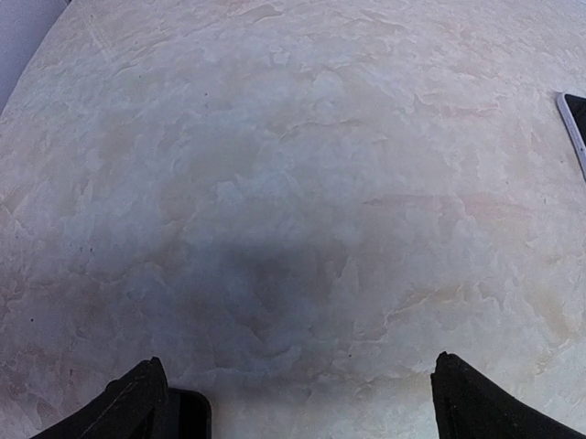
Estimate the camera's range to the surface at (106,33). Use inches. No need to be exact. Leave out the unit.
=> 12
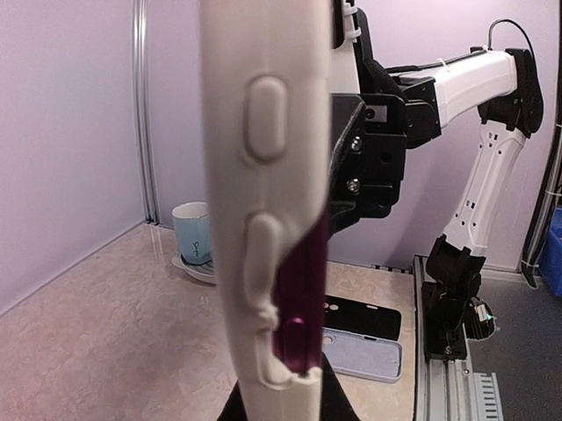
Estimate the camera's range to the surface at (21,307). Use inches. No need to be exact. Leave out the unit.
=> 17
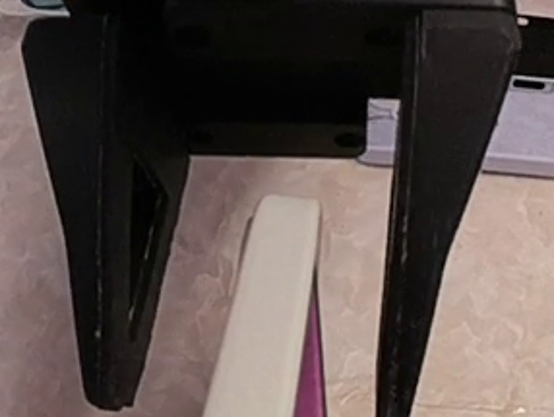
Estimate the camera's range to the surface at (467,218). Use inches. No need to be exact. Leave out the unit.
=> 13
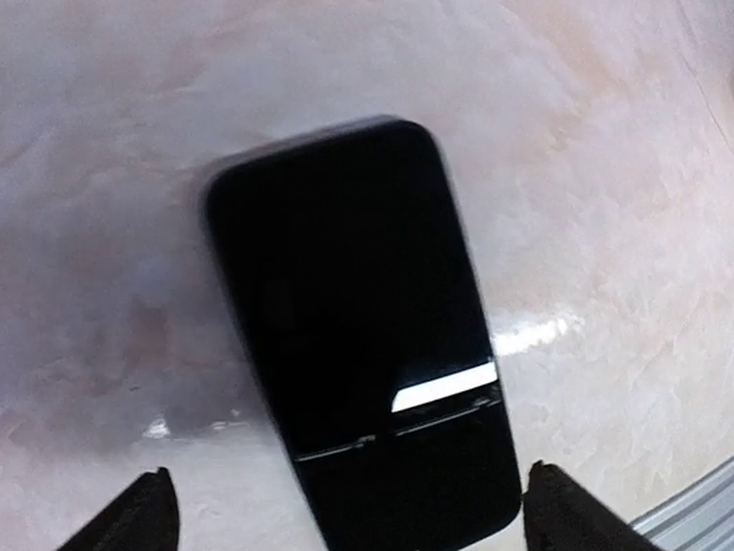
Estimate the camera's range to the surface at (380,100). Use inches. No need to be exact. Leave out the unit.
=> 6
